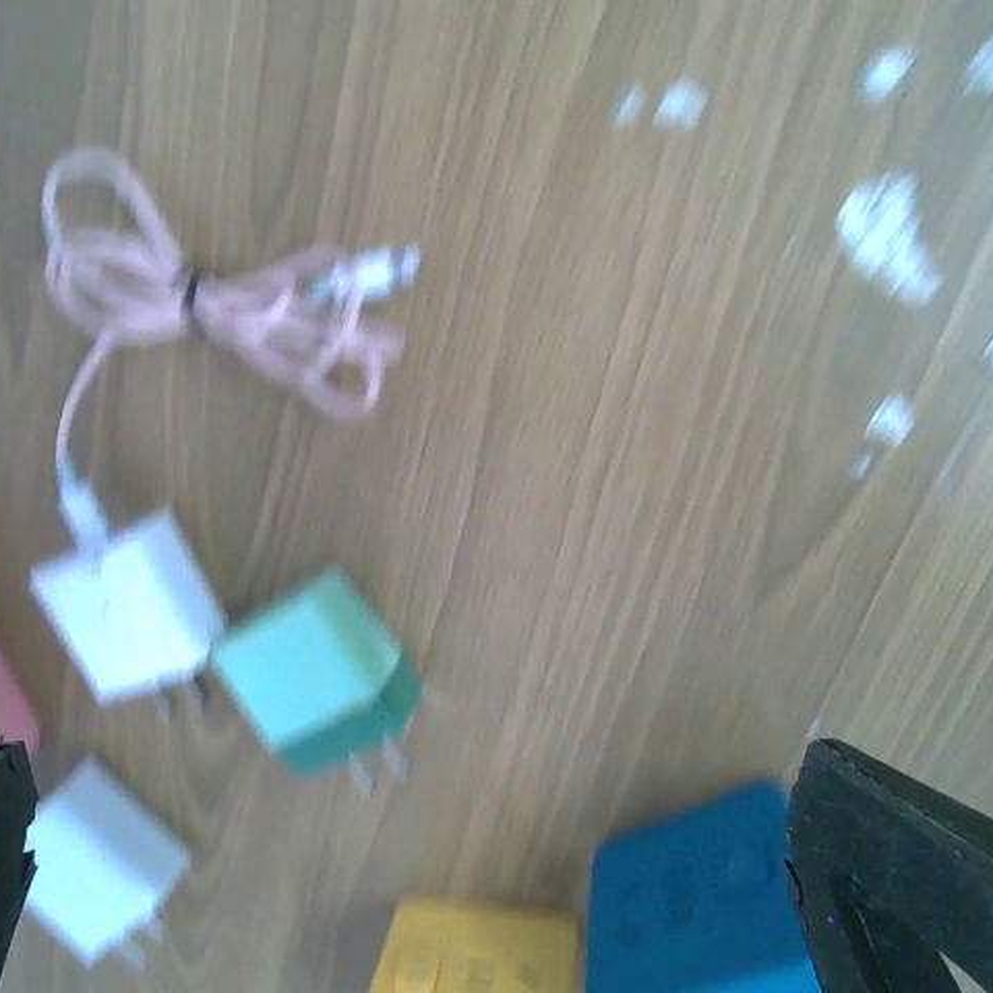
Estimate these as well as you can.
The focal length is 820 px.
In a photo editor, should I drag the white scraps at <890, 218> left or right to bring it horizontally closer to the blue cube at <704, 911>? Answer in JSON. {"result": "left"}
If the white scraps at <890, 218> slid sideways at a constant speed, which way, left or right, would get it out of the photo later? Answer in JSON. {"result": "left"}
